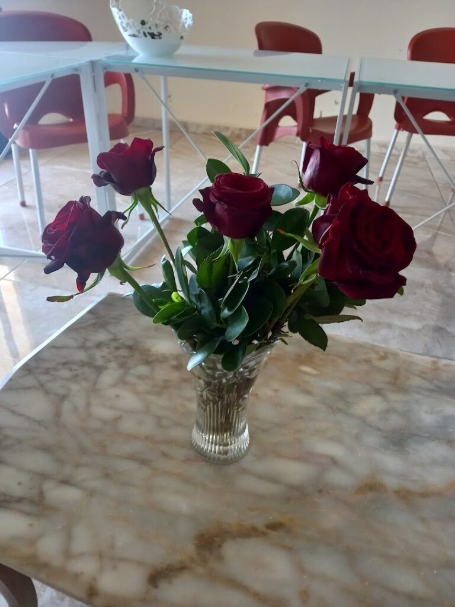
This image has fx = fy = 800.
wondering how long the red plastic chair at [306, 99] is 2.7 feet.
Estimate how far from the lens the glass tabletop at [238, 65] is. 9.0 feet.
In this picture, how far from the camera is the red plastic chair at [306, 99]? 10.9 feet.
